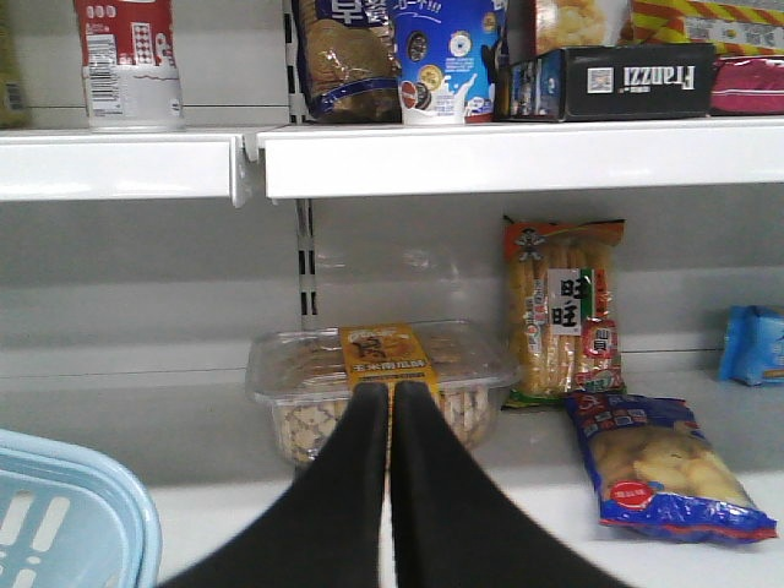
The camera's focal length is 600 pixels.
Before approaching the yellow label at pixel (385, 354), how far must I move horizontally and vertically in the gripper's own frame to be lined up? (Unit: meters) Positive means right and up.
[-0.002, -0.192]
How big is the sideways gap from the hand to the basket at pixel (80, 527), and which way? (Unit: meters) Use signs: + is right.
-0.150
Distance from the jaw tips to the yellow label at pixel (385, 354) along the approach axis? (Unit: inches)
14.8
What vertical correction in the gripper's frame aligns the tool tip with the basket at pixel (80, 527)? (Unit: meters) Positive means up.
-0.150
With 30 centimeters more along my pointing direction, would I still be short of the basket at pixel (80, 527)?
No.
